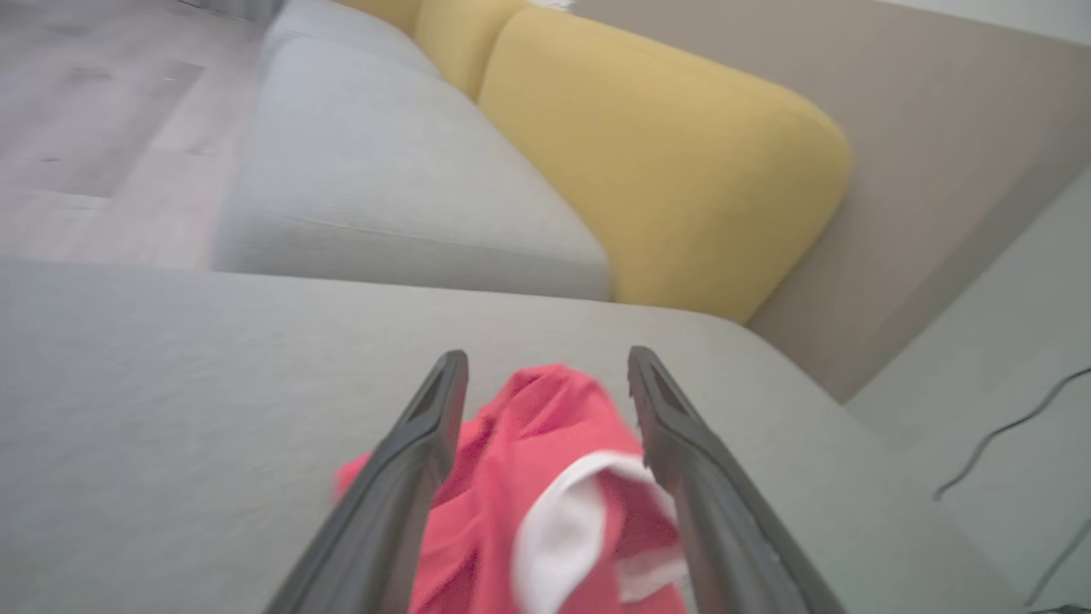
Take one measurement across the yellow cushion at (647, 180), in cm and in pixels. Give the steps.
Physical size ≈ 44.0 cm
Opposite edges: (612, 281), (692, 55)
Apparent size = √((692 − 612)² + (281 − 55)²) = 240 px
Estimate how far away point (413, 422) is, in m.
0.082
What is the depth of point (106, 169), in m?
0.925
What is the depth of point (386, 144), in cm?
65.7
